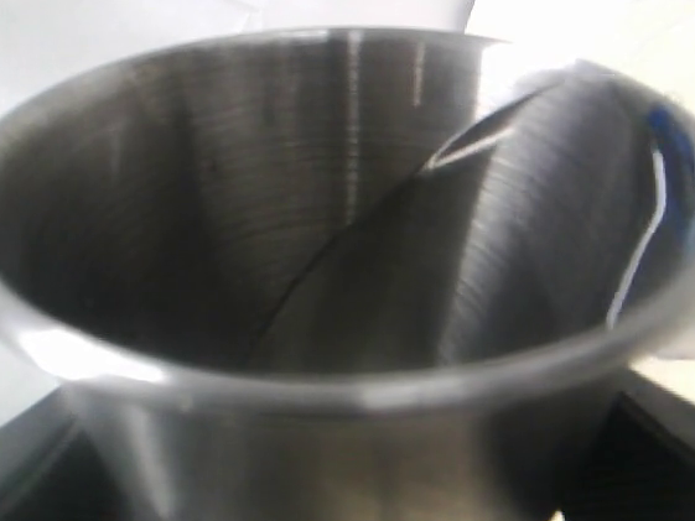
Input: For this image, determine the depth of the spot at (601, 19). In centimeters, please.
Output: 39.8 cm.
Input: What is the distance between the spot at (559, 3) and the spot at (601, 19), measured point to point? In centimeters, please.
Output: 5.5 cm.
Input: Let me know the depth of the spot at (24, 400). In centimeters, please.
Output: 36.8 cm.
